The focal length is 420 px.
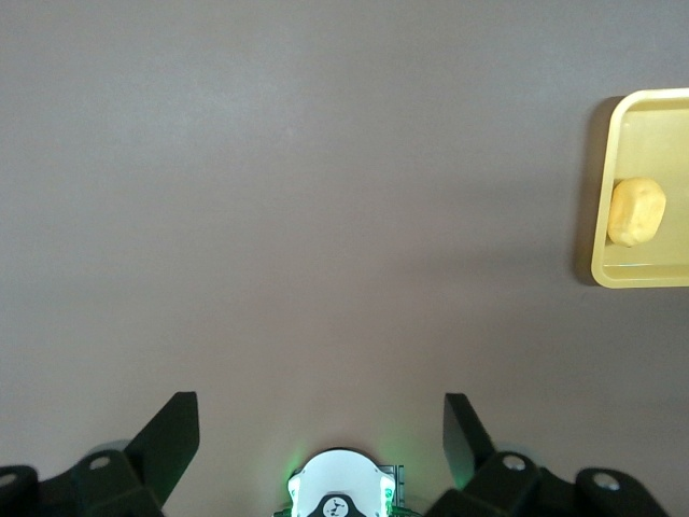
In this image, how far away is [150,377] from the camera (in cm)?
67.8

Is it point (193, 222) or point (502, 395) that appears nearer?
point (193, 222)

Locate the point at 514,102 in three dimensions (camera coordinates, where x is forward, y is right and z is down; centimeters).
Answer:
(54.2, 21.7, -20.9)

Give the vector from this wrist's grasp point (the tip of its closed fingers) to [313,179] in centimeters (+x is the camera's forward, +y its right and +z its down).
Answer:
(41.4, -3.7, -17.8)

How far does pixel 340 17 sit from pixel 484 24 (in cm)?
18.1

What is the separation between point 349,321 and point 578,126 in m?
0.41

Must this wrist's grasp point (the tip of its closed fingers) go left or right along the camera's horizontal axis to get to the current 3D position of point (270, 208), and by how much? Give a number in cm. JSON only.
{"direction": "left", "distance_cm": 9.9}

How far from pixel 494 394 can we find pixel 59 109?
0.76 m

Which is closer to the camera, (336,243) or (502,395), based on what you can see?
(336,243)

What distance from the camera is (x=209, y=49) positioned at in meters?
0.54

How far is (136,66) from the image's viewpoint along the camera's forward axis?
1.786ft

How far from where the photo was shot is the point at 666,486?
68.9 cm

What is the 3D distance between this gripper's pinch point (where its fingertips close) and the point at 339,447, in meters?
0.59

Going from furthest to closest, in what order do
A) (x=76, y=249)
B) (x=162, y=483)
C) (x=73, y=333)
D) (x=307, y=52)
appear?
(x=73, y=333), (x=76, y=249), (x=307, y=52), (x=162, y=483)

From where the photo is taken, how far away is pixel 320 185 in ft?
1.91

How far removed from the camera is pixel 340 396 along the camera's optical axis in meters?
0.67

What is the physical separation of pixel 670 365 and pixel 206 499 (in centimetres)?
80.2

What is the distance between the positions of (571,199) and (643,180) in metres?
0.09

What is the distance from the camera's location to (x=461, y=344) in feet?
2.09

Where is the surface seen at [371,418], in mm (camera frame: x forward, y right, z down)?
(682, 40, 254)

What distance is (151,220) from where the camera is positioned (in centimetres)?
60.3

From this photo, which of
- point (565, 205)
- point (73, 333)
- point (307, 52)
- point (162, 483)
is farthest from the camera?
point (73, 333)

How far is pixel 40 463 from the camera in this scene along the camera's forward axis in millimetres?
737

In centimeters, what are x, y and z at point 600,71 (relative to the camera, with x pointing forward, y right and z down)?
(52.7, 32.2, -24.4)

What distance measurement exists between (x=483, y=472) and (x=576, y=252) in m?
0.58

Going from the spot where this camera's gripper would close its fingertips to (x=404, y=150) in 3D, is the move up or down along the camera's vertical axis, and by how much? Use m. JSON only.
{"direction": "up", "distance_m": 0.215}

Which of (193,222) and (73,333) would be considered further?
(73,333)
